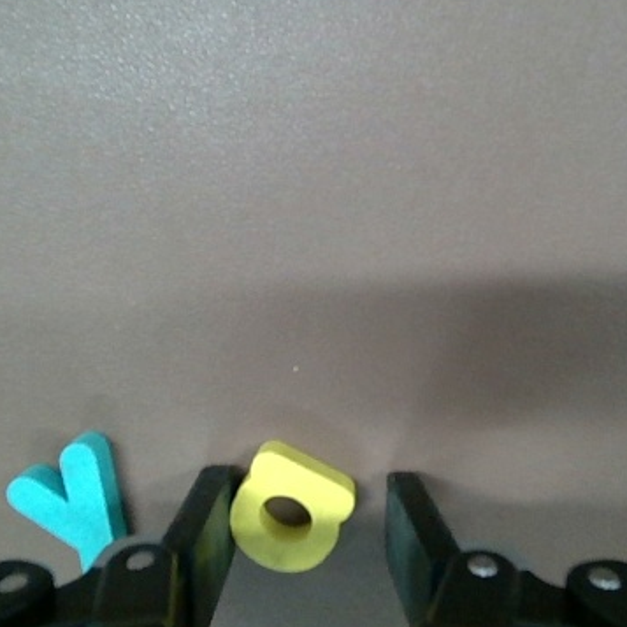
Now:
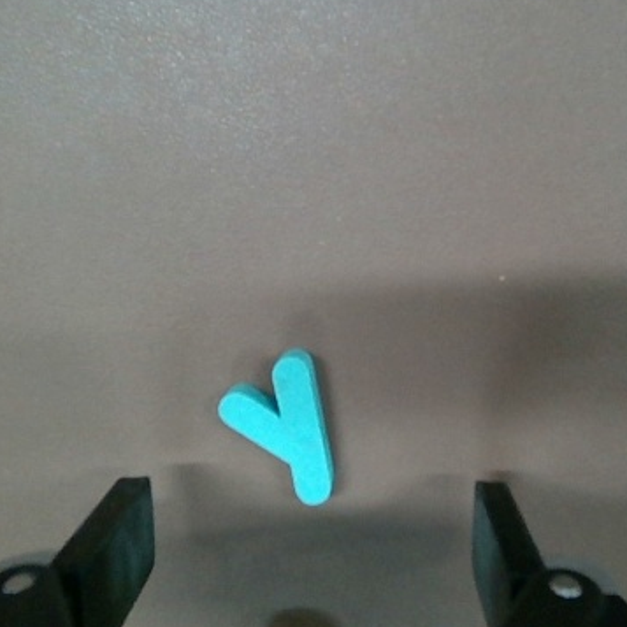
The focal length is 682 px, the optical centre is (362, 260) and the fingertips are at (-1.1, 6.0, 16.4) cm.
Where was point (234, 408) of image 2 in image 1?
[23, 494]
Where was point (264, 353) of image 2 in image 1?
[63, 436]
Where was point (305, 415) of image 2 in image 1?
[93, 499]
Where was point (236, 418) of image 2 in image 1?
[25, 505]
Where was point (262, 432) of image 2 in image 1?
[51, 519]
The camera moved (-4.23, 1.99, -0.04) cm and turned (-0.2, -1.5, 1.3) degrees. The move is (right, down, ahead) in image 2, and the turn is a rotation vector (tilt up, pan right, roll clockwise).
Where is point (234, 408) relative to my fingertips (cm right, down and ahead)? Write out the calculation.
Same point in image 1: (23, 494)
Lens distortion: small
Without the rotation = (23, 494) rotated by (0.2, 1.5, -1.3) degrees = (51, 496)
Shift in x = 51 - 234 = -183 px
Pixels from centre = 51 - 362 = -311 px
Depth = (focal length × move right - pixels from centre × move ahead) / shift = (682 × (-4.23) - (-311) × (-0.04)) / (-183) = (-2884.86 - 12.44) / (-183) = -2897.3 / (-183) = 15.8 cm
Right of the camera = (x - centre x) × depth / focal length = (234 - 362) × 15.8 / 682 = -3.0 cm
Down from the camera = (y - centre y) × depth / focal length = (408 - 260) × 15.8 / 682 = 3.4 cm
Offset = (right, down, depth) - fingertips = (-3.0, 3.4, 15.8) - (-1.1, 6.0, 16.4) = (-1.9, -2.6, -0.6) cm
If I closed now, would that point be between the fingertips? no
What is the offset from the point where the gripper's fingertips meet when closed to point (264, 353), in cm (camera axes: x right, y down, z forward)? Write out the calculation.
Same point in image 1: (63, 436)
Lens distortion: small
Without the rotation = (63, 436) rotated by (0.2, 1.5, -1.3) degrees = (88, 438)
Shift in x = 88 - 264 = -176 px
Pixels from centre = 88 - 362 = -274 px
Depth = (focal length × move right - pixels from centre × move ahead) / shift = (682 × (-4.23) - (-274) × (-0.04)) / (-176) = (-2884.86 - 10.96) / (-176) = -2895.82 / (-176) = 16.5 cm
Right of the camera = (x - centre x) × depth / focal length = (264 - 362) × 16.5 / 682 = -2.4 cm
Down from the camera = (y - centre y) × depth / focal length = (353 - 260) × 16.5 / 682 = 2.2 cm
Offset = (right, down, depth) - fingertips = (-2.4, 2.2, 16.5) - (-1.1, 6.0, 16.4) = (-1.3, -3.8, 0.1) cm
If I closed now, would that point be between the fingertips? no
